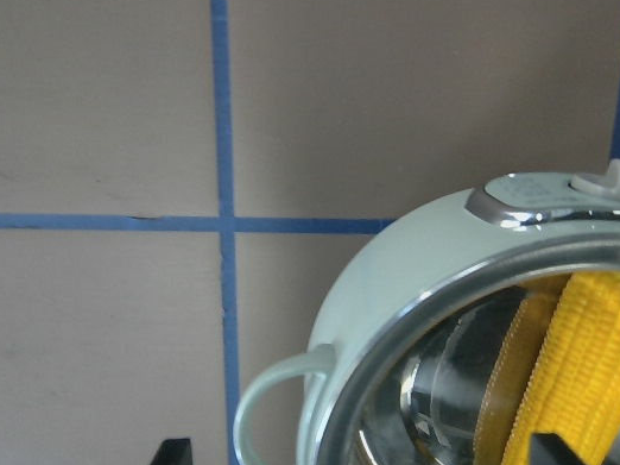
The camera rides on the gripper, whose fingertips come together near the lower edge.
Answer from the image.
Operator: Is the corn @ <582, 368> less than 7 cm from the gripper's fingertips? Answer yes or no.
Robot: no
